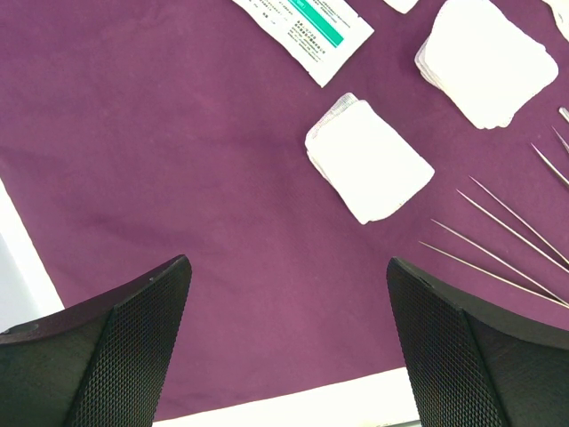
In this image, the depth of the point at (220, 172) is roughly 248 millimetres.
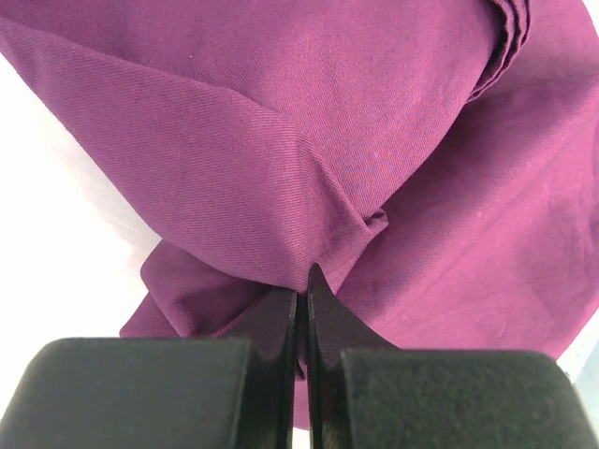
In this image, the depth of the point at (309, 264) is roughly 123 millimetres.
